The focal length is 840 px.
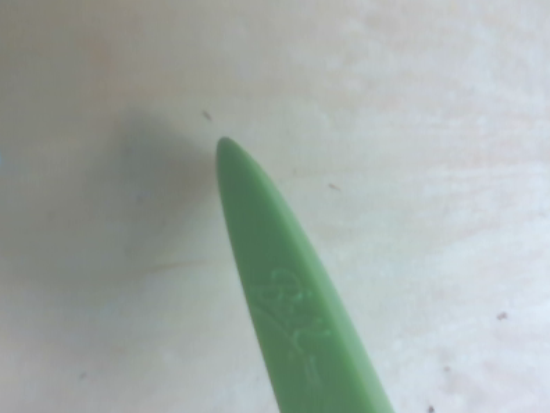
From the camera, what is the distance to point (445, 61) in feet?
0.789

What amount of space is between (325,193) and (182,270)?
46mm

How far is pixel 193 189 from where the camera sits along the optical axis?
238mm

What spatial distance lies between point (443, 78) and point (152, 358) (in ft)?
0.373

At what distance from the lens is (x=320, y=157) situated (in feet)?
0.784

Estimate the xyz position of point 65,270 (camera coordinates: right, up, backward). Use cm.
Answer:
(-5.9, -1.8, -23.6)

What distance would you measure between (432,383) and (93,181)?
0.366ft

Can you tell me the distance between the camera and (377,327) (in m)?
0.239

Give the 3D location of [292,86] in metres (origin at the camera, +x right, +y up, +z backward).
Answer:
(0.005, 0.034, -0.239)

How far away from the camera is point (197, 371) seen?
237 mm

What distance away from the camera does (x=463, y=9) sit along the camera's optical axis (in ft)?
0.789

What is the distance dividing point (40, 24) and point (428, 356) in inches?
5.65

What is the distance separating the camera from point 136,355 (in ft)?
0.777

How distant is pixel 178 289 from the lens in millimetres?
237

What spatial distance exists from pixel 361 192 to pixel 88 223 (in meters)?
0.078

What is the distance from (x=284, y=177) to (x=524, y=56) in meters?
0.074

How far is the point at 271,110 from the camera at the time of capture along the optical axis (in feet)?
0.783

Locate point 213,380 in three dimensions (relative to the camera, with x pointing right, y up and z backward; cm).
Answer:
(-1.8, -5.0, -23.8)
